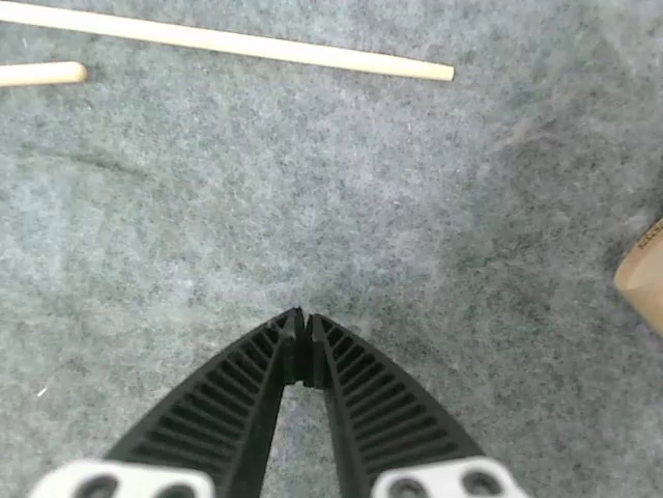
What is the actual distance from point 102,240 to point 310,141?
6.9cm

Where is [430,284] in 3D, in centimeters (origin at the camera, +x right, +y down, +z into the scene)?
(2.6, 1.1, 14.0)

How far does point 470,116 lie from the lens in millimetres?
147

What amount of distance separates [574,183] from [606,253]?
0.077ft

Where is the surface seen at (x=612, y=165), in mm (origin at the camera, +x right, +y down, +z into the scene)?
(84, -26, 146)

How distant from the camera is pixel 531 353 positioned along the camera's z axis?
13.9 centimetres

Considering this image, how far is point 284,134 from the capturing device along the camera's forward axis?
145 mm

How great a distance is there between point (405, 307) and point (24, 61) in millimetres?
140

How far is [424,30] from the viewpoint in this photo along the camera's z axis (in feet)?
0.49

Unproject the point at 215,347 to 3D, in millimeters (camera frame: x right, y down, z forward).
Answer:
(-37, 28, 136)

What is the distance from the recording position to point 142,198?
14.1cm

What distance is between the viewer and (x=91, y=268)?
13.8cm

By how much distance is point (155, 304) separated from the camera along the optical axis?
0.14 metres

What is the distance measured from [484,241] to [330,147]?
0.06 metres

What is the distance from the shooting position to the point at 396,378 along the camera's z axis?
0.327ft

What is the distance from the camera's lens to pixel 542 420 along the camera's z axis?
0.14 metres

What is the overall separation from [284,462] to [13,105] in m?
0.14

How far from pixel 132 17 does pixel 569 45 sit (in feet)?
0.46
